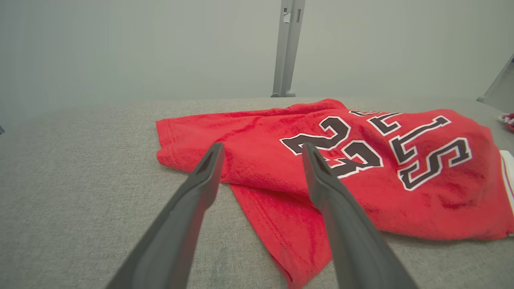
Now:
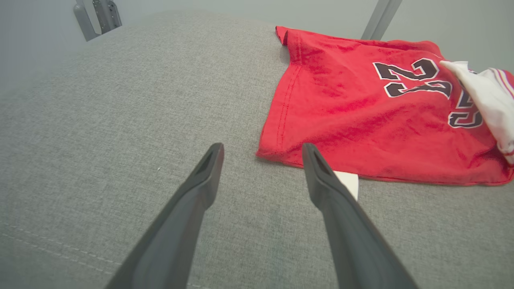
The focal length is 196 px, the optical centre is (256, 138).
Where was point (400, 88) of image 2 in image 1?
hidden
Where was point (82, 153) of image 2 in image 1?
out of view
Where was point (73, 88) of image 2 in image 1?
out of view
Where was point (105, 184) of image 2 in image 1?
out of view
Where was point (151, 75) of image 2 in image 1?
out of view
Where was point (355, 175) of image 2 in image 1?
out of view
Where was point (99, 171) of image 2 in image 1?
out of view
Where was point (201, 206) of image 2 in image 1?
on the gripper
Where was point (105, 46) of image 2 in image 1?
out of view
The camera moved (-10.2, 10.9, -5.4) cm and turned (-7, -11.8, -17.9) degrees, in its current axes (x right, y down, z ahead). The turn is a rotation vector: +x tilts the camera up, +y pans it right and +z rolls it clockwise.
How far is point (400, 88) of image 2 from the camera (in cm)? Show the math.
Same point in image 1: hidden, so can't triangulate
Estimated depth ≈ 25.0 cm
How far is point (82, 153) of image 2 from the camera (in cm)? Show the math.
Same point in image 1: out of view, so can't triangulate
Estimated depth ≈ 15.3 cm
